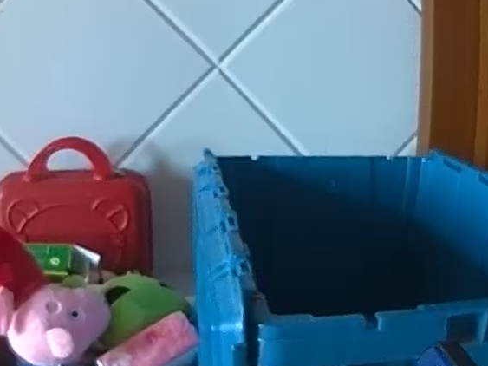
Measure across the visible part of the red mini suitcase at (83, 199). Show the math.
Real span: about 28.1 cm
Opposite edges: (9, 174), (150, 223)
Apparent span = sqrt((150 - 9)^2 + (223 - 174)^2) = 149 px
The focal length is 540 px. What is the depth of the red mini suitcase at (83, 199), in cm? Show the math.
Depth = focal length * real span / apparent span = 540 * 28.1 / 149 = 101.8 cm
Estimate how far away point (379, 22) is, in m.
1.063
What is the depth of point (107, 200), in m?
0.940
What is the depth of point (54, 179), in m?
0.957
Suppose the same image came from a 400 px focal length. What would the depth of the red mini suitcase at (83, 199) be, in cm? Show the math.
Depth = focal length * real span / apparent span = 400 * 28.1 / 149 = 75.4 cm
